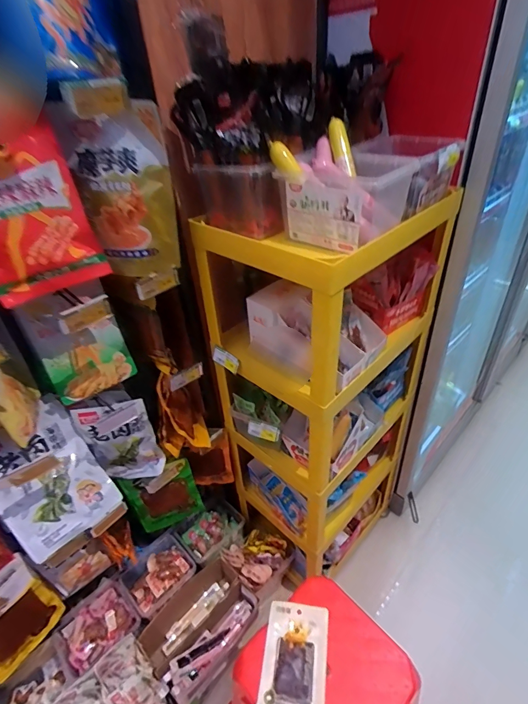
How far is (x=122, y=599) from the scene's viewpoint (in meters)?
1.17

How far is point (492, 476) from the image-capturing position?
6.985 ft

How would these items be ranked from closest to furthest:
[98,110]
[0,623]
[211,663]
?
[98,110] < [0,623] < [211,663]

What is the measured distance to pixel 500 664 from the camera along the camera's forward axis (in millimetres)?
1682

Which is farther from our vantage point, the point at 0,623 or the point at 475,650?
the point at 475,650

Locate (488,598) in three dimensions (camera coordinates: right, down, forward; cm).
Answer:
(110.6, 121.4, 186.4)

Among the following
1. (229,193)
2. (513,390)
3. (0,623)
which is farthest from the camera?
(513,390)

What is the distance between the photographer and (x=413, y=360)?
1.05 meters

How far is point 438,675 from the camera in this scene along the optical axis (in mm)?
1821

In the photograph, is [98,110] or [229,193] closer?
[98,110]

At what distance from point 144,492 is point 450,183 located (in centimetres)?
106.9

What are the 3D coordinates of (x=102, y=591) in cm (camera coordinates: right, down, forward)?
(-49.2, 72.9, 115.3)

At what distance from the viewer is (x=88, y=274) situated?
2.153ft

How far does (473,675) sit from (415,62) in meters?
2.38

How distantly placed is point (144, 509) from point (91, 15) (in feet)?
3.57

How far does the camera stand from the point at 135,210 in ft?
2.21

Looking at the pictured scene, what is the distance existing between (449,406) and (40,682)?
1.71 meters

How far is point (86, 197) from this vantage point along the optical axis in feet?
2.10

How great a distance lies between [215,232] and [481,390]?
1580 millimetres

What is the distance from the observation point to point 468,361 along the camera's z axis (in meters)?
1.69

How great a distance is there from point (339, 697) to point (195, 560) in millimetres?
600

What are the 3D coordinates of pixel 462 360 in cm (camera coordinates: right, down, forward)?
(89.0, 3.8, 169.4)

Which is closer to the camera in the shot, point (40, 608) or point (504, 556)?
point (40, 608)
